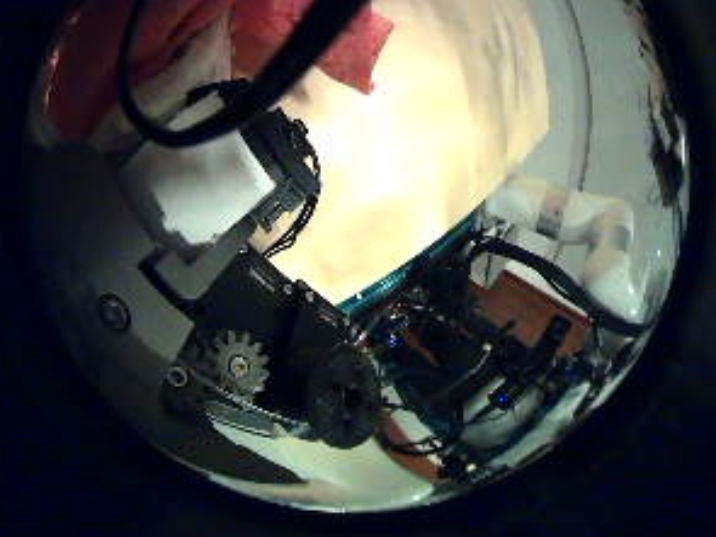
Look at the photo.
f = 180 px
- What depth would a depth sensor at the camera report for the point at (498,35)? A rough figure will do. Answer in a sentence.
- Looking through the camera, the point at (498,35) is about 7 cm away.
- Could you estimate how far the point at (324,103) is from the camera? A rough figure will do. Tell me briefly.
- The depth of the point at (324,103) is 8 cm.
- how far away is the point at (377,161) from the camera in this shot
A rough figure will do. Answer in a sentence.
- Relative to the camera, the point at (377,161) sits at a depth of 13 cm.
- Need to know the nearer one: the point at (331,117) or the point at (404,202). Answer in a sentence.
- Out of the point at (331,117) and the point at (404,202), closest to the camera is the point at (331,117).
